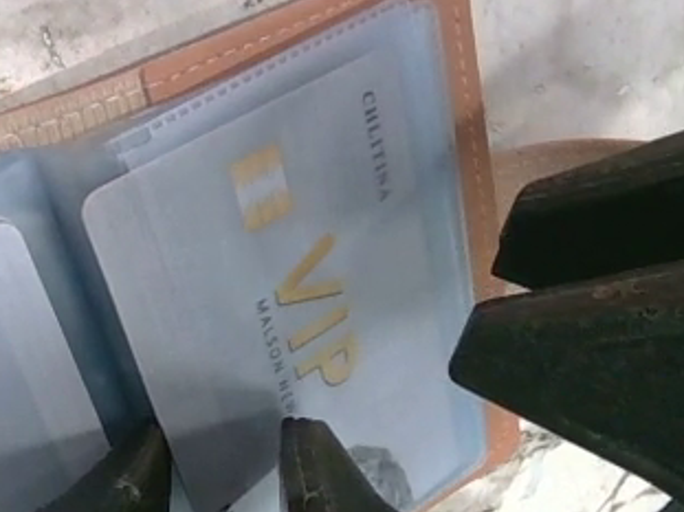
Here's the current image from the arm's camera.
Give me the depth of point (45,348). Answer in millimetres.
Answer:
~126mm.
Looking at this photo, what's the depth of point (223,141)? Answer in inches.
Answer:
~5.2in.
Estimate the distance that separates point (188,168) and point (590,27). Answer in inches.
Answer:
~3.7in.
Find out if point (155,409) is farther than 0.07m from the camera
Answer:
Yes.
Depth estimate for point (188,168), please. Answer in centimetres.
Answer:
~13.0cm.
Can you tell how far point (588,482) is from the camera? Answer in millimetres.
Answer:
~238mm.
